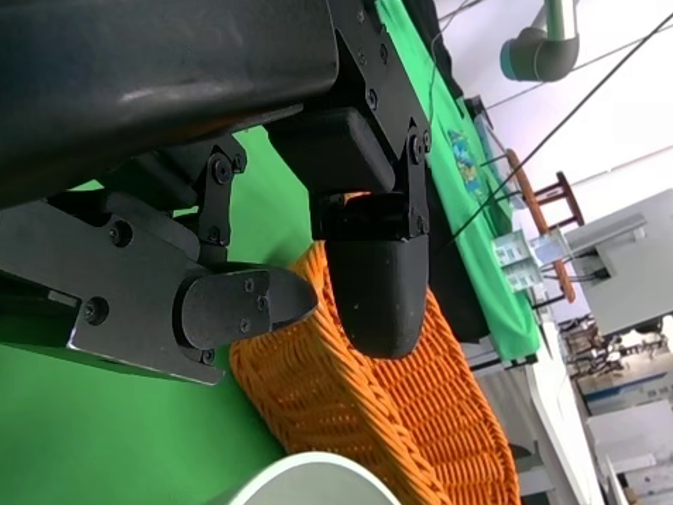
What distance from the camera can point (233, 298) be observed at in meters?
0.139

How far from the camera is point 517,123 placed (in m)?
1.938

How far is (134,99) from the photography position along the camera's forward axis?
0.069m

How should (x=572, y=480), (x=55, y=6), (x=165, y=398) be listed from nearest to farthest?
(x=55, y=6), (x=165, y=398), (x=572, y=480)

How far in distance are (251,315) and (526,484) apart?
47.29 inches

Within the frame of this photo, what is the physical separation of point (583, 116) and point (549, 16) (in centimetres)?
63.3

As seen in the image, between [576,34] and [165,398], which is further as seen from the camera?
[576,34]

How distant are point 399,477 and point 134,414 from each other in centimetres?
13.5

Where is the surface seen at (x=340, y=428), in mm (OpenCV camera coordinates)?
(2, 95, 302)

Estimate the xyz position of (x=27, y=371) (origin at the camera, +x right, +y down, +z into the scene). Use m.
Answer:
(-0.120, 0.046, 0.217)

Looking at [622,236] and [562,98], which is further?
[562,98]

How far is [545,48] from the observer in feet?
4.492

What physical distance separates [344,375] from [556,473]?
1050 mm

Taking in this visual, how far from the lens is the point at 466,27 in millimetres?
1773

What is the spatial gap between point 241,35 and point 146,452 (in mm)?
222

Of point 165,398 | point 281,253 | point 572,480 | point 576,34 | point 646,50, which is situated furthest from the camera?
point 646,50

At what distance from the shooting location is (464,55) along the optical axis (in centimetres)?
182.2

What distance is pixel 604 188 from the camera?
1913 mm

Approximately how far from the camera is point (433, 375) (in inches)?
18.47

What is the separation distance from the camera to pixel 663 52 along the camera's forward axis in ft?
5.673

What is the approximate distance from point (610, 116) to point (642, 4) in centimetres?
35.5

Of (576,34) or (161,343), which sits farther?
(576,34)

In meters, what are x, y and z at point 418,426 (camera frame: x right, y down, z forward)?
(0.070, 0.149, 0.473)
